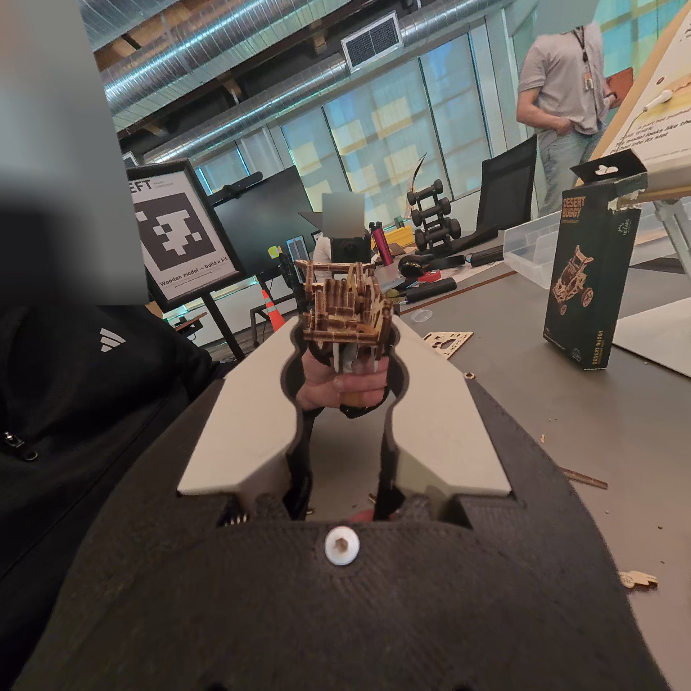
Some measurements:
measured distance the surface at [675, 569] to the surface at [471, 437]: 19.6 cm
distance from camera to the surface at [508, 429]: 7.6 cm
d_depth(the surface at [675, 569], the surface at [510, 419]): 7.8 cm
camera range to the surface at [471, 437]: 7.4 cm
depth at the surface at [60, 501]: 20.6 cm
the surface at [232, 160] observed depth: 478.4 cm
